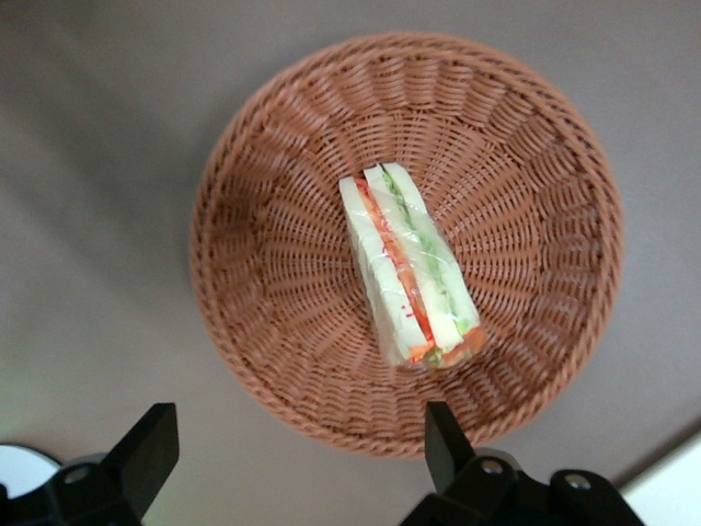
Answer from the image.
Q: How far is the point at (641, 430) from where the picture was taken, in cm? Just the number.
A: 35.4
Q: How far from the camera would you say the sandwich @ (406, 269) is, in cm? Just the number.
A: 24.0
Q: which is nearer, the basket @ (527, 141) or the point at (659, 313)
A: basket @ (527, 141)
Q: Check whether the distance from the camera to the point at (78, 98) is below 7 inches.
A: no
